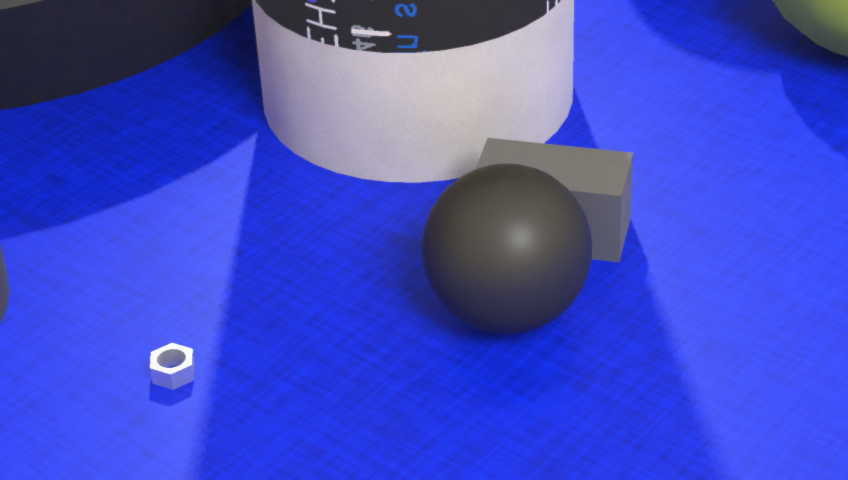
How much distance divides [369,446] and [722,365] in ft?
0.28

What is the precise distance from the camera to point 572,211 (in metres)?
0.41

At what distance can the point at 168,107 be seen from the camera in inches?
20.22

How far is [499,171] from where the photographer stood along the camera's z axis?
413 mm

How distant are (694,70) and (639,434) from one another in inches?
6.02

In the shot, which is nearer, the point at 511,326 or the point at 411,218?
the point at 511,326

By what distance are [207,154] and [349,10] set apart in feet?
0.22

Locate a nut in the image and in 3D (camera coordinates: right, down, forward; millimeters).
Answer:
(172, 358), at (-59, 28, 423)

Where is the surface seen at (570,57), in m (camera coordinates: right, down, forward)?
(0.040, -0.050, 0.494)

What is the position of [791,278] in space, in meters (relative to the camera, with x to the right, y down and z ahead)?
(0.090, 0.009, 0.441)

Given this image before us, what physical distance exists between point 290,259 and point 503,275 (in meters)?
0.07

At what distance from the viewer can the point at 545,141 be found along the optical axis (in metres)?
0.49

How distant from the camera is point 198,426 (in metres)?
0.41

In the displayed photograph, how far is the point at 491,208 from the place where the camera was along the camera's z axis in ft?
1.33

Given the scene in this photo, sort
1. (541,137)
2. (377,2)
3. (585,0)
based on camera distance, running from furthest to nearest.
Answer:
(585,0), (541,137), (377,2)

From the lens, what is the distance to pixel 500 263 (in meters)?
0.40

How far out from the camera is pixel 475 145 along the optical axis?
18.72 inches

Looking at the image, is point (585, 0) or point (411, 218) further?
point (585, 0)
